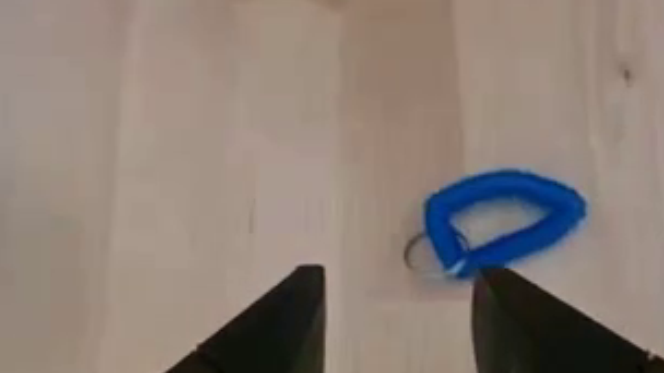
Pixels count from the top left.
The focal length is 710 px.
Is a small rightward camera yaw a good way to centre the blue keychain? yes
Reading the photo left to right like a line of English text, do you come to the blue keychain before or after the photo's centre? after
